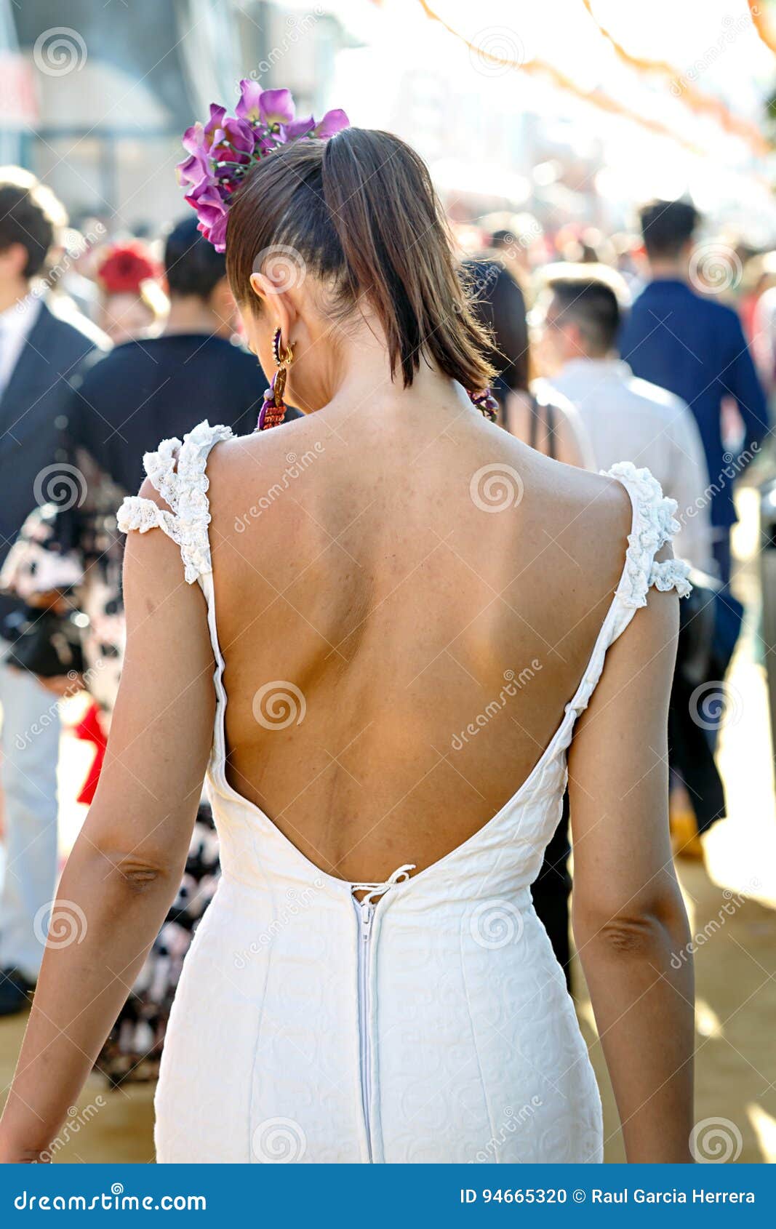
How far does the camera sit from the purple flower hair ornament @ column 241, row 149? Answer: 185.1 centimetres.
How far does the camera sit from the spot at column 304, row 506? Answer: 153.2 centimetres.
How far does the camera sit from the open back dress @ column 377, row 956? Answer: 158.8 centimetres.
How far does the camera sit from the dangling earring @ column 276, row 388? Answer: 162.3 centimetres.
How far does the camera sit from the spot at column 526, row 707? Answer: 159.9 centimetres.
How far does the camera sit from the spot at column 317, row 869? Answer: 159.1 centimetres.
